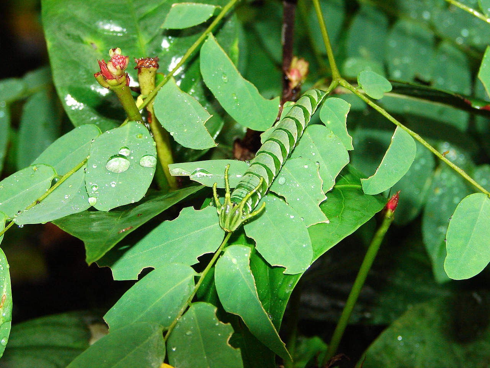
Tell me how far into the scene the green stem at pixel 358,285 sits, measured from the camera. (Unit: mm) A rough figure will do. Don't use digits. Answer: one hundred seventy millimetres
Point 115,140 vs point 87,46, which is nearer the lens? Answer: point 115,140
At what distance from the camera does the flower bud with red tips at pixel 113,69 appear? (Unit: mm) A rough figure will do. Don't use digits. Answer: one hundred forty-three millimetres
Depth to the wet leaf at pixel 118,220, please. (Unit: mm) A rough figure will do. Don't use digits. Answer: one hundred forty-one millimetres
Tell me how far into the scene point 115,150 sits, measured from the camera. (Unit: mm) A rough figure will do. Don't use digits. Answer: one hundred fifty-two millimetres
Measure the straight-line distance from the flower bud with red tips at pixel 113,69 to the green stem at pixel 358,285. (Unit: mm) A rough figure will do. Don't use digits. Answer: ninety-four millimetres
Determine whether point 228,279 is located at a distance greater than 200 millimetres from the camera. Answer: no
